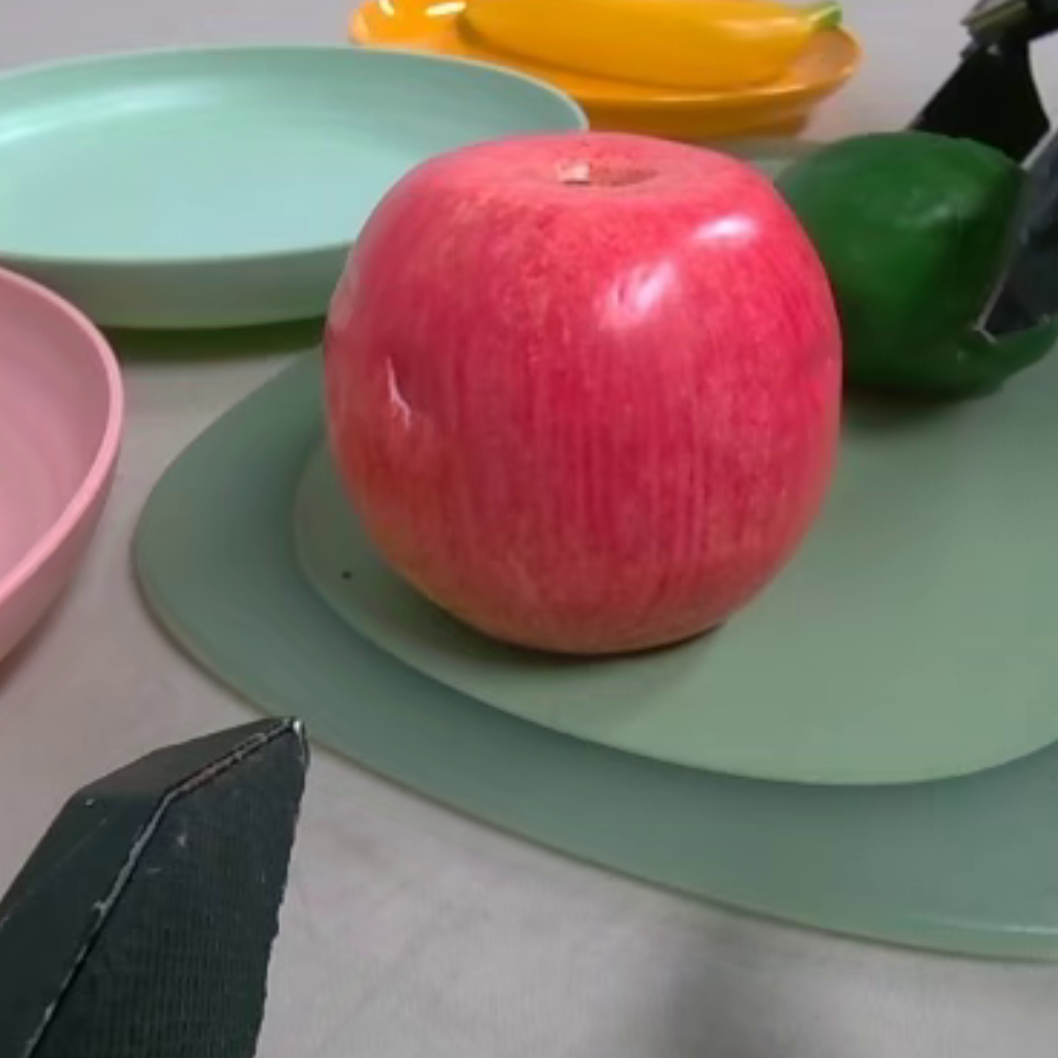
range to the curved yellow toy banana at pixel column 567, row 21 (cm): 43.9
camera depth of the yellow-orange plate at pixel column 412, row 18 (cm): 45.5
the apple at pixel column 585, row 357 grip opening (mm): 72
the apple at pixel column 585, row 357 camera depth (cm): 14.0
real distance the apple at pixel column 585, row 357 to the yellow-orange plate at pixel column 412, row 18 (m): 0.393
